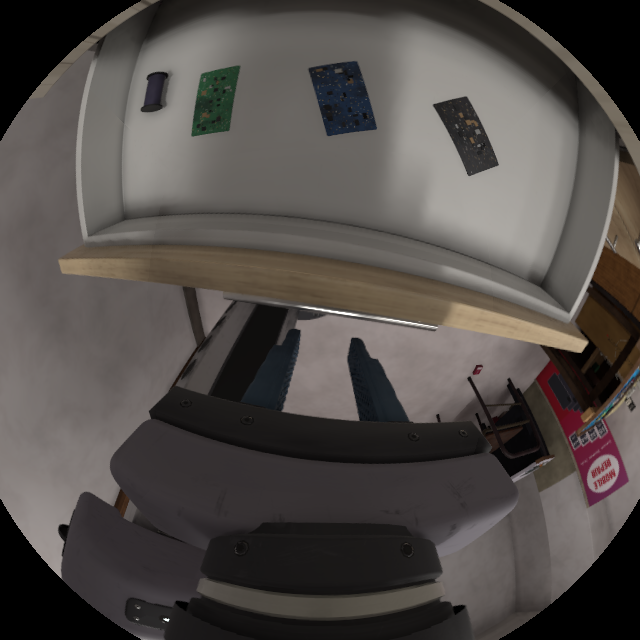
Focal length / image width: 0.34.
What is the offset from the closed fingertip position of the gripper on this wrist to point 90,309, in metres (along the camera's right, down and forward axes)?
(-0.675, -0.054, 0.187)

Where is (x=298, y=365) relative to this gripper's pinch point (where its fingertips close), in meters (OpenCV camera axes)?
(-0.130, 0.241, 1.057)

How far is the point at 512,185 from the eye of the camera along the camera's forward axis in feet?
0.41

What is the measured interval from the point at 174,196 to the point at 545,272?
423 mm

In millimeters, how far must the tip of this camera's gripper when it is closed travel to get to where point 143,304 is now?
810

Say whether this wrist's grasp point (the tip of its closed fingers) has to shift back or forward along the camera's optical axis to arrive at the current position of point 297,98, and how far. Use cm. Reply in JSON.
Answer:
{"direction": "back", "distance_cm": 9.7}

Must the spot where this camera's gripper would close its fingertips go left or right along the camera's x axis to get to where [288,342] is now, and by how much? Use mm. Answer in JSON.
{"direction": "left", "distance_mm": 28}

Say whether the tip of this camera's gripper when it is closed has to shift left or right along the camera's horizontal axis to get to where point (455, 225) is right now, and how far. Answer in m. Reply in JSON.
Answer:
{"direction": "right", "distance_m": 0.117}

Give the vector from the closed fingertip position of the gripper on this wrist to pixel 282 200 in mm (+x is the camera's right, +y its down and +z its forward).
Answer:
(-35, -123, -43)

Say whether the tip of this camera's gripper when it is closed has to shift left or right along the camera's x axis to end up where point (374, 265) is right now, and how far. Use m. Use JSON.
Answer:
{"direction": "right", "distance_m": 0.029}

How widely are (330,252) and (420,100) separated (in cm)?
15.7

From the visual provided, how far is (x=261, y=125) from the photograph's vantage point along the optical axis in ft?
0.41

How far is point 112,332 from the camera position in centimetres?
49.8

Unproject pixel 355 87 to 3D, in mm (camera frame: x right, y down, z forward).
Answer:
(27, -180, 101)

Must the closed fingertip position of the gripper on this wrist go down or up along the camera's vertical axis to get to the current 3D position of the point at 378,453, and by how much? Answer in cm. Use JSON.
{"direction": "down", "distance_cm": 1.8}

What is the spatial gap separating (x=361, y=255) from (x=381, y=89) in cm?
14.6

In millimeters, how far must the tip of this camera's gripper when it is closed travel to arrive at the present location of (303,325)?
890

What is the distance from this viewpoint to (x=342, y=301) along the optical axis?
0.382ft

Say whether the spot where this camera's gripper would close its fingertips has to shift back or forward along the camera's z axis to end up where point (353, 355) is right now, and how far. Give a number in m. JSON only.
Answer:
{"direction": "back", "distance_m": 0.030}

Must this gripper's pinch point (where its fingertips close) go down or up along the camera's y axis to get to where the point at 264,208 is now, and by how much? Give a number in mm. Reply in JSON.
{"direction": "up", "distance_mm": 119}
